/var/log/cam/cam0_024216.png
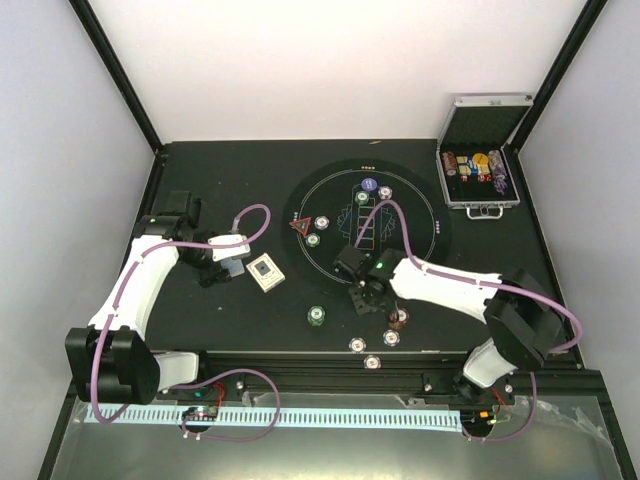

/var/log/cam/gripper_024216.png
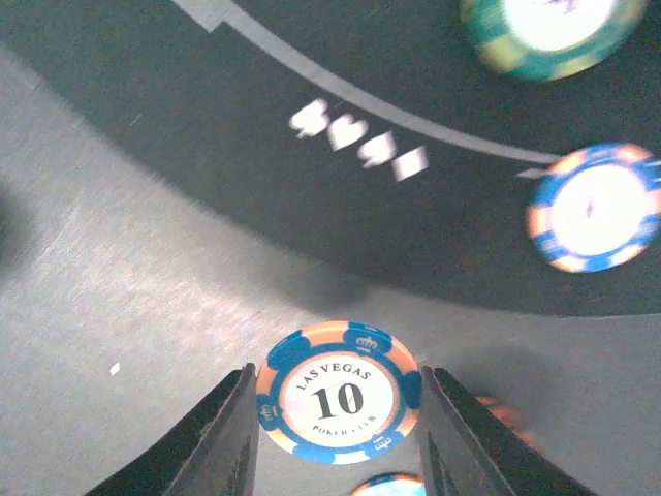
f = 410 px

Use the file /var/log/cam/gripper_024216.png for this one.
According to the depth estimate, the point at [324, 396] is 9.0 cm from the camera.
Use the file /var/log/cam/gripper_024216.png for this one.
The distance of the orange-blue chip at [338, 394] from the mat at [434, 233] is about 6.2 cm.
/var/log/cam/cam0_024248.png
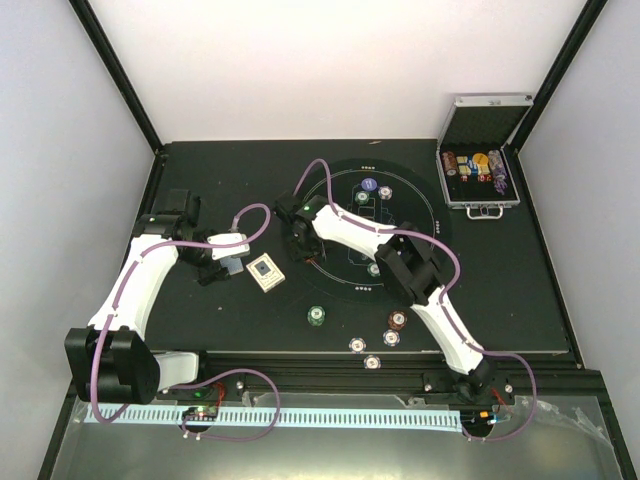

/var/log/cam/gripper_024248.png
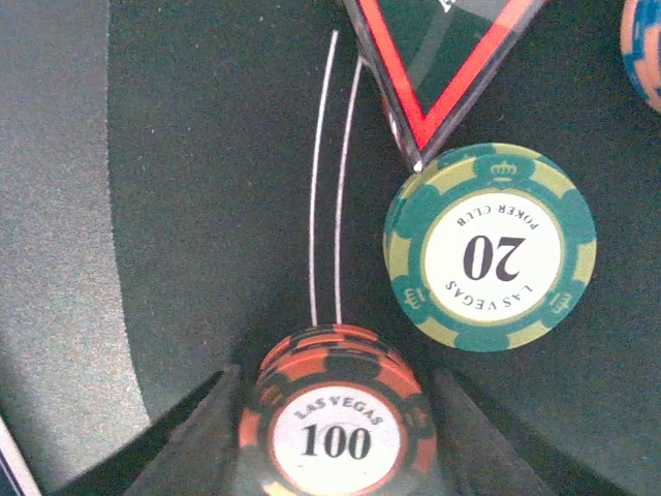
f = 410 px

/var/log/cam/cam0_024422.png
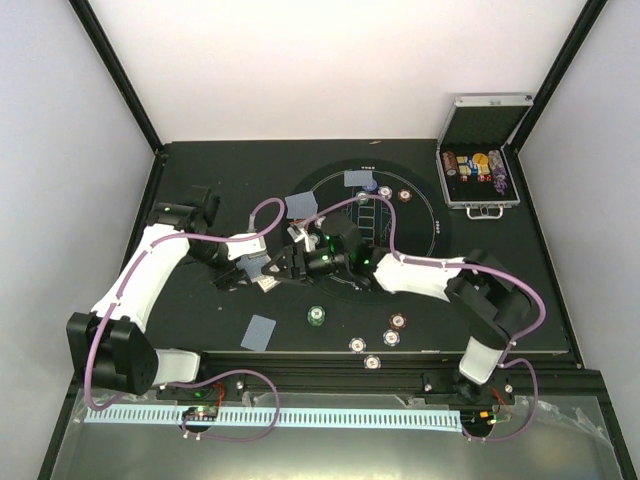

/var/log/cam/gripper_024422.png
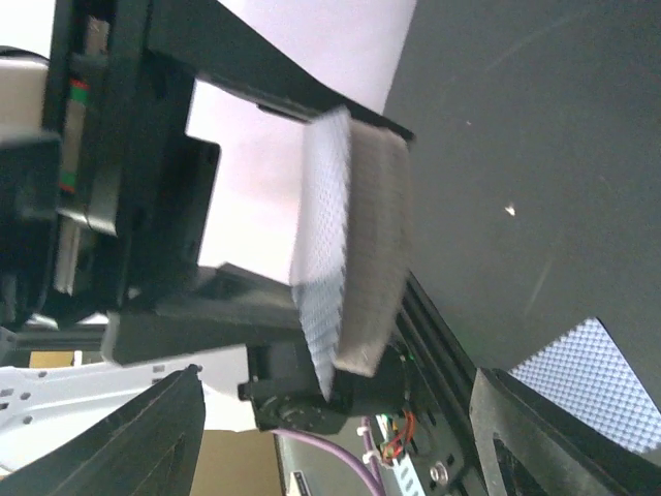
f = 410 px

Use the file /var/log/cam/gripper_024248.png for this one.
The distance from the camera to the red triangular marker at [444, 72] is 7.0 cm.
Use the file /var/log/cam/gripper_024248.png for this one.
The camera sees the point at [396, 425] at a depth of 7.9 cm.
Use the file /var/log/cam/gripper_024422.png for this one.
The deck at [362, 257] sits 9.4 cm from the camera.
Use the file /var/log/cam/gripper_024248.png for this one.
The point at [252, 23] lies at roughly 7.9 cm from the camera.
